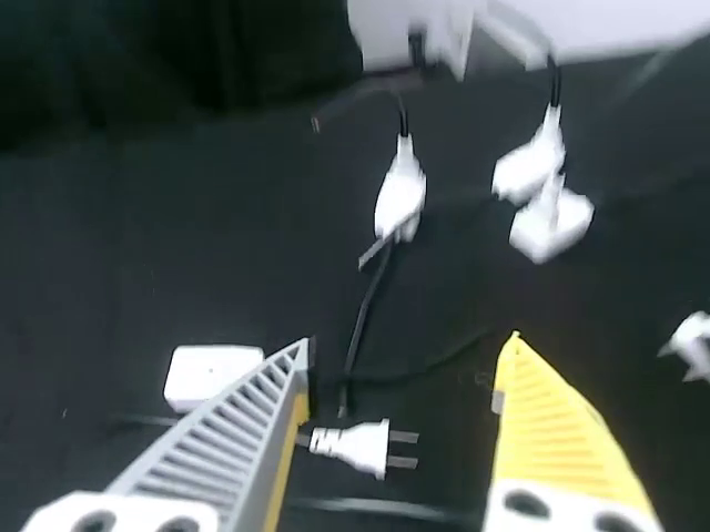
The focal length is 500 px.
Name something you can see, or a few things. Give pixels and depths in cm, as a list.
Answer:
- loose white two-prong plug (355, 447): 24.7 cm
- white outlet socket (211, 371): 26.4 cm

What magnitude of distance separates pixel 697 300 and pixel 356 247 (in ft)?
0.651

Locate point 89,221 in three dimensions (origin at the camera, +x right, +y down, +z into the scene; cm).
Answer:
(-17.4, -2.7, 34.7)

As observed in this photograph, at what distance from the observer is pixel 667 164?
35.6 centimetres

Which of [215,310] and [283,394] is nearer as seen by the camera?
[283,394]

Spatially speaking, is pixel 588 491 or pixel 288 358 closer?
pixel 588 491

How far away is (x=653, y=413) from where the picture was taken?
25.0 centimetres

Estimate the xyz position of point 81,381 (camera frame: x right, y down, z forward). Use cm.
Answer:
(-14.3, 6.6, 27.6)

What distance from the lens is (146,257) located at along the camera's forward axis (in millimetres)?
325

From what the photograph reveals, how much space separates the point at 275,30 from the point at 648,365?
0.413 m

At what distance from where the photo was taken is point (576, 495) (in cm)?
7.4

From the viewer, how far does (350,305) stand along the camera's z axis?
29.7 cm

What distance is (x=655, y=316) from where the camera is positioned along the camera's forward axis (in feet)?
0.929

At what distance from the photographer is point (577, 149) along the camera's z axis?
1.212ft

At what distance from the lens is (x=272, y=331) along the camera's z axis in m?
0.289

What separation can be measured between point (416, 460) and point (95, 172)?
11.94 inches

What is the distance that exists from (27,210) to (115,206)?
0.210 ft

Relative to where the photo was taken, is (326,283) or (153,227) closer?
(326,283)
